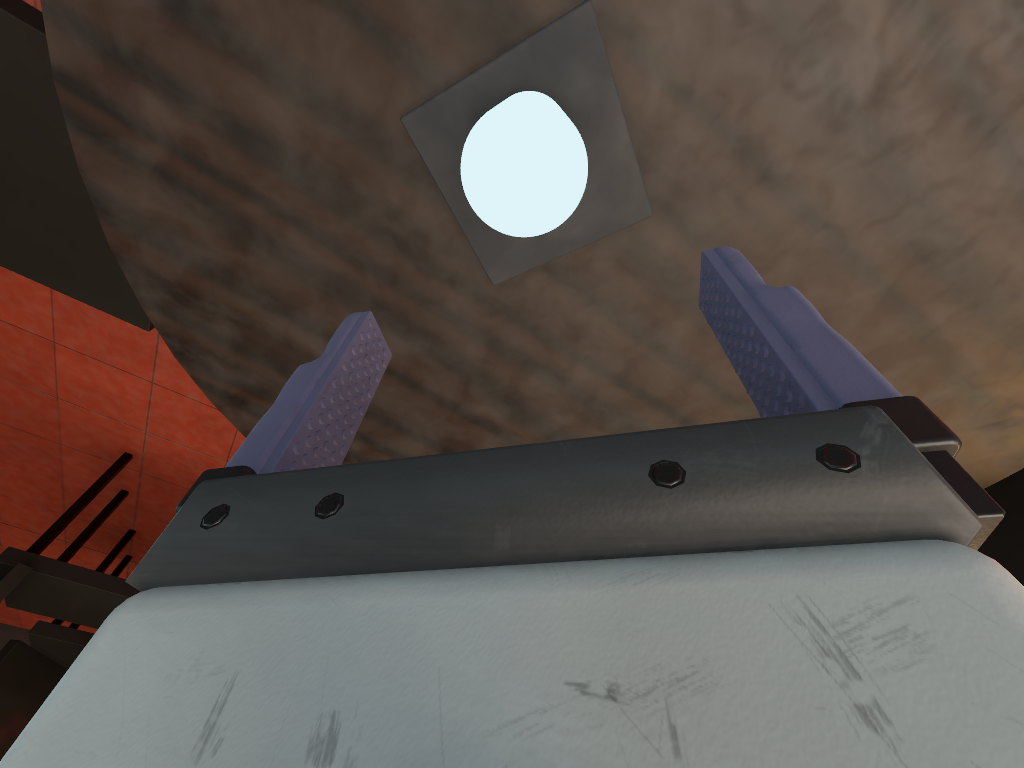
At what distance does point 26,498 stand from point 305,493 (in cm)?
300.8

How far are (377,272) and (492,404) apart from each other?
0.583ft

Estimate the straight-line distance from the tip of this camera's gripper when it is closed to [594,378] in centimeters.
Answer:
30.0

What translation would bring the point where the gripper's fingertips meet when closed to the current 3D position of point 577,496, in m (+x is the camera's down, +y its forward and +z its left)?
(0.041, -0.091, -0.002)

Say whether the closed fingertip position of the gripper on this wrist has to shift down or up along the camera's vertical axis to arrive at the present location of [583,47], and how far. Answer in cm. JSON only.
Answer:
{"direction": "up", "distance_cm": 18.4}

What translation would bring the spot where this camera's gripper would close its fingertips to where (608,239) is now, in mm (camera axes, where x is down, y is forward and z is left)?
(-90, 201, -71)

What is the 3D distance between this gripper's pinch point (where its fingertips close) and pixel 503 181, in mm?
186

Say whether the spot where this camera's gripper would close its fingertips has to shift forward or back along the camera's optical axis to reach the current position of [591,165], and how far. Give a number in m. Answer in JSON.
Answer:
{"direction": "forward", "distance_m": 0.162}

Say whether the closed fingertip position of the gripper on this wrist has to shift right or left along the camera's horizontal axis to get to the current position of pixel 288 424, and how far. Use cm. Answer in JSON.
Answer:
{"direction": "left", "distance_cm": 6.3}

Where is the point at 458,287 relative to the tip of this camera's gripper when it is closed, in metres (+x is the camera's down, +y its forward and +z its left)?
(-0.059, 0.234, 0.054)

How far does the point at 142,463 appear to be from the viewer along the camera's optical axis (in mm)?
1815

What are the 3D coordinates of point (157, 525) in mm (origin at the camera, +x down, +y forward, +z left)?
(687, 2112, 1722)

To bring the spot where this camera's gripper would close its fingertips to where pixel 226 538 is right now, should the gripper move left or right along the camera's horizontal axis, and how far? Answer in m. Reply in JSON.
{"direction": "left", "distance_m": 0.050}

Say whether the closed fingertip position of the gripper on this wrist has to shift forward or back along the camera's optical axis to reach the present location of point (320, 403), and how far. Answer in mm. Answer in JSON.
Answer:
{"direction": "back", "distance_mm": 32}

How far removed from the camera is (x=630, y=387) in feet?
1.459

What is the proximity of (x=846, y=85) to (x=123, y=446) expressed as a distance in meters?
2.353

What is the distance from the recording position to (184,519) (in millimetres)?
72

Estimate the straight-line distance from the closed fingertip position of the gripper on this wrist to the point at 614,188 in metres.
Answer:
0.219

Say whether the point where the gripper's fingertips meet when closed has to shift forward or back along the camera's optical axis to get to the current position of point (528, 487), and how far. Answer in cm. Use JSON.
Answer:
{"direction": "back", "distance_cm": 8.8}

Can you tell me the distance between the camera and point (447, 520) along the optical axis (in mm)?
60
